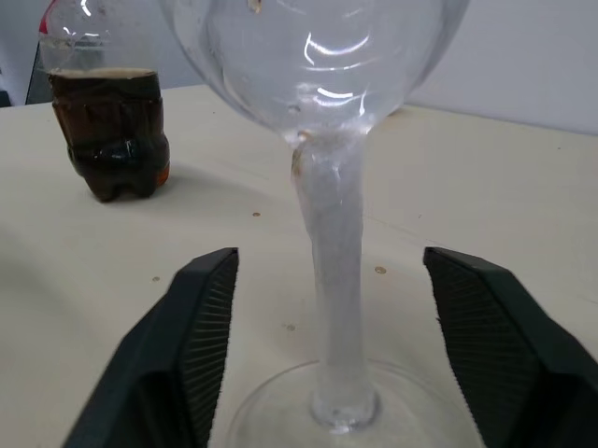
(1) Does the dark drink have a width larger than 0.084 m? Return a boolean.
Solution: False
